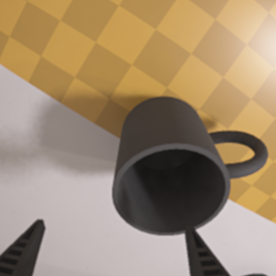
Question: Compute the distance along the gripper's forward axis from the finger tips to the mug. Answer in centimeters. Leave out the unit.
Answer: 8.0

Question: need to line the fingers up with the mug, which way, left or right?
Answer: right

